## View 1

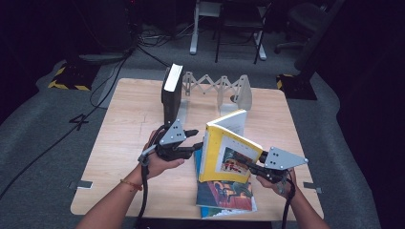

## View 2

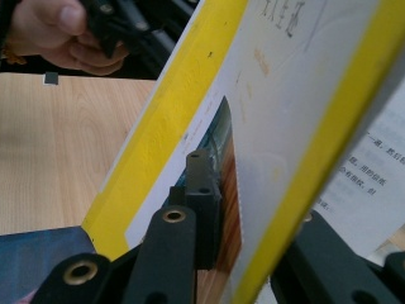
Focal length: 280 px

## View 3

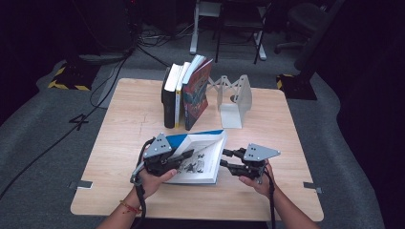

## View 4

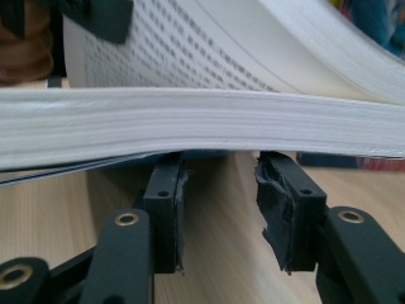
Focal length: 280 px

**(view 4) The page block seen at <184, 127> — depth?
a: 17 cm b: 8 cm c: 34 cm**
b

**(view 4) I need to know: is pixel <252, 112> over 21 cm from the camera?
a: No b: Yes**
a

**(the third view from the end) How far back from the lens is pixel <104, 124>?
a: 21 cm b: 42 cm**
b

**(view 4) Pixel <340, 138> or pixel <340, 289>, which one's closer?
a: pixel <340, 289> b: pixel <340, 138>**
a

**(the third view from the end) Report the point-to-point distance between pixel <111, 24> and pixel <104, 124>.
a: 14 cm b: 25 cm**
b

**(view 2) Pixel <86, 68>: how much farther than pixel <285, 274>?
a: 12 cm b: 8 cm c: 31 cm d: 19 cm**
d

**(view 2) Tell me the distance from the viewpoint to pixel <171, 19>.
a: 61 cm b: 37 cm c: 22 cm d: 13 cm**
c

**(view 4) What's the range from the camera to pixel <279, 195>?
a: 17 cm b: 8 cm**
b

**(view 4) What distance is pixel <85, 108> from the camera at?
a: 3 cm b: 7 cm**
b

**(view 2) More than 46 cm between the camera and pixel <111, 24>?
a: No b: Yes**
a

